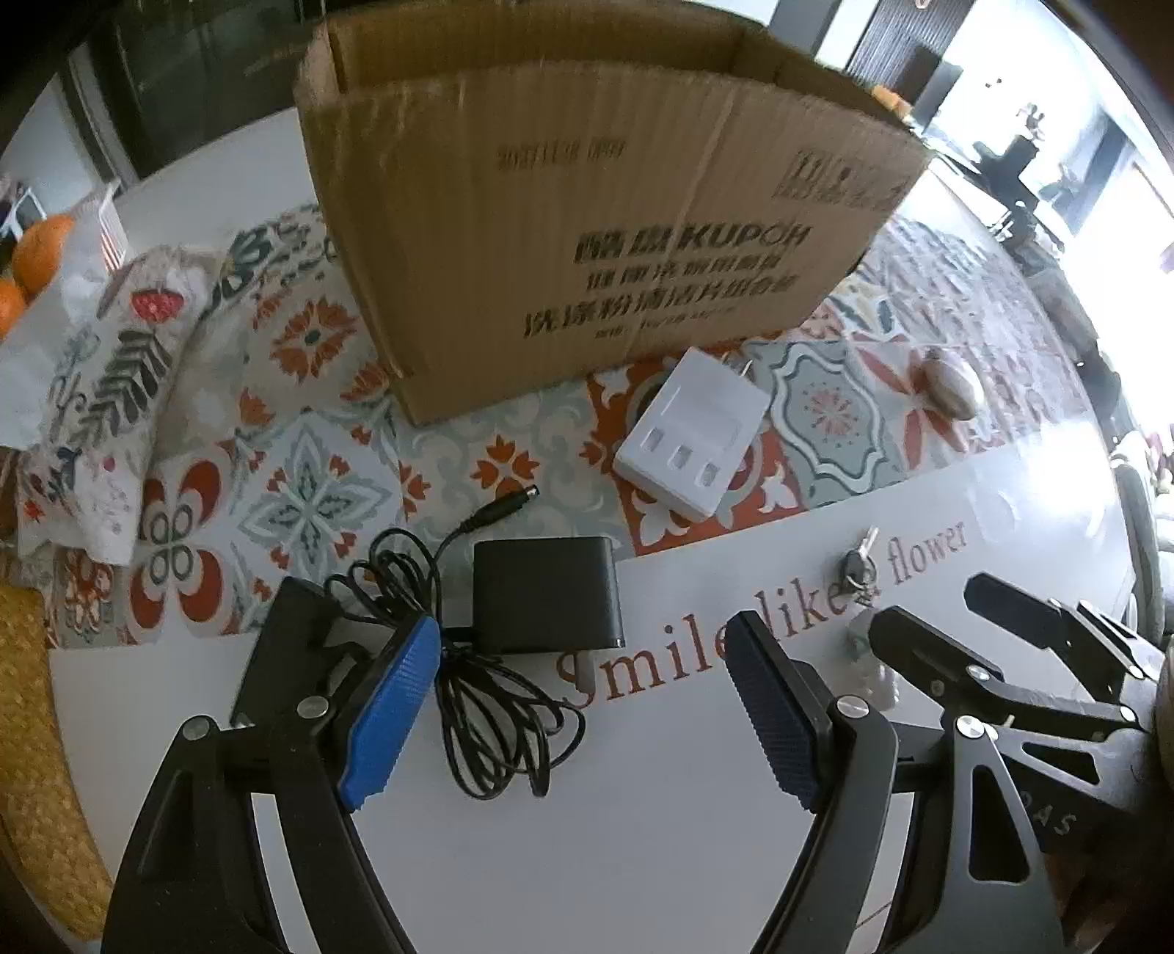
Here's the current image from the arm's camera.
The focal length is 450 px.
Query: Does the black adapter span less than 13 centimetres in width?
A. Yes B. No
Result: A. Yes
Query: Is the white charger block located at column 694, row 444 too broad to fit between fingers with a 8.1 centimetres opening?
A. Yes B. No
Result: B. No
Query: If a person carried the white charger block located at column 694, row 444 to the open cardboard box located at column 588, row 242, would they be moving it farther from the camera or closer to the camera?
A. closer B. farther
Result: A. closer
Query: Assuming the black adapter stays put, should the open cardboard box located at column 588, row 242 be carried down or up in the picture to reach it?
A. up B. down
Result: B. down
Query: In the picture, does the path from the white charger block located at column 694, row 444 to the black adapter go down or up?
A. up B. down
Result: B. down
